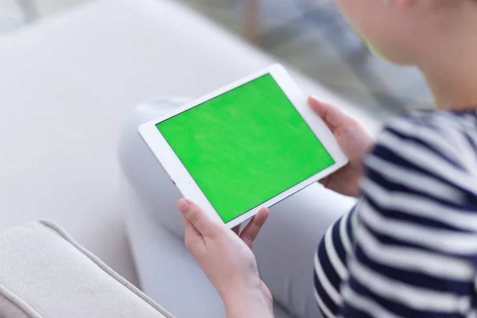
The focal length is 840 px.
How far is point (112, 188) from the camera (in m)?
1.11
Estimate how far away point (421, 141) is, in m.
0.65
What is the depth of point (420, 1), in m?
0.68
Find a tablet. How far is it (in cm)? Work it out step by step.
Position in the image: (244, 146)
Edge pixels: (155, 156), (331, 135)
Size in the image = sqrt((331 - 155)^2 + (156 - 135)^2) = 177 px
Real size: about 19.0 cm
Distance = focal length * real size / size in the image = 840 * 19.0 / 177 = 90.2 cm
